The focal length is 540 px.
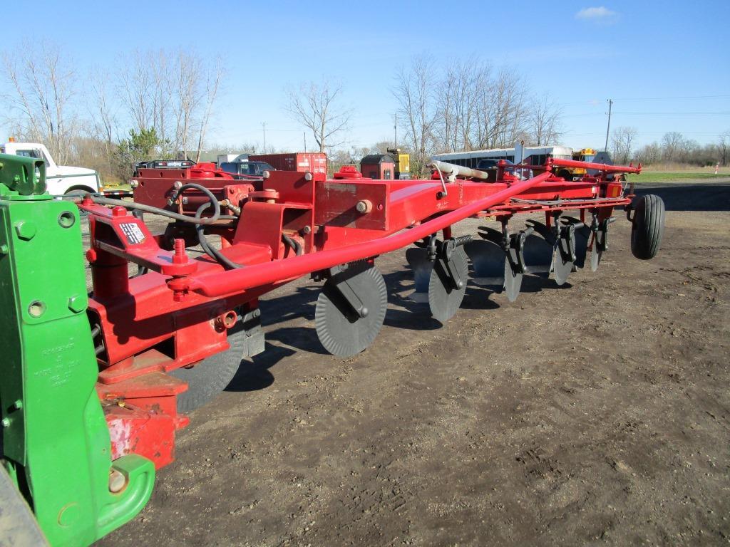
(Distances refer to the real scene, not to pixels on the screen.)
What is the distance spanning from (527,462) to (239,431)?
163 centimetres

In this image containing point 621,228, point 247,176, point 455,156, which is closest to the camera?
point 247,176

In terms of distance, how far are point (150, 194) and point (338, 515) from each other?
236 cm

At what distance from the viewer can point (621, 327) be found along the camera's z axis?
5.07 m

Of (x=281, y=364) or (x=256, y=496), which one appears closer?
(x=256, y=496)

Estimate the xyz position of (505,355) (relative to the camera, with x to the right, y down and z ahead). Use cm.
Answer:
(115, 67, 438)

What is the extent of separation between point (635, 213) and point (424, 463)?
470 cm

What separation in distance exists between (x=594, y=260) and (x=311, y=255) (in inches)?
248

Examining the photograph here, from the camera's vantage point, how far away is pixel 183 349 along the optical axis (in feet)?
8.11

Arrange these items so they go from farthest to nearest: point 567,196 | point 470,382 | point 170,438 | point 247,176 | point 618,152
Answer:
point 618,152
point 567,196
point 247,176
point 470,382
point 170,438

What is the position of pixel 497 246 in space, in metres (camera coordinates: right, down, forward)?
(1.45, -0.30, 5.86)

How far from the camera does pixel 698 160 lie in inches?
2675

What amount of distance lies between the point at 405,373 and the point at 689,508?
1.97 m

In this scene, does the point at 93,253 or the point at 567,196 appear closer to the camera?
the point at 93,253

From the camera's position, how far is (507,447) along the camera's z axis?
300cm

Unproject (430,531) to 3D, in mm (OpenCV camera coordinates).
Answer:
(285, 1128, 2338)

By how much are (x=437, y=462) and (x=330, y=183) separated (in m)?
1.64

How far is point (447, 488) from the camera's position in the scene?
263 cm

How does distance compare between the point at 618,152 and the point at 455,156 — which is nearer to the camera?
the point at 455,156

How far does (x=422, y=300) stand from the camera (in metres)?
5.56

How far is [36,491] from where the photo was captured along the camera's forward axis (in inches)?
54.2

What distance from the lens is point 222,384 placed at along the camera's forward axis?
308 cm

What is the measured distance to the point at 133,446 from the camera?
176 cm
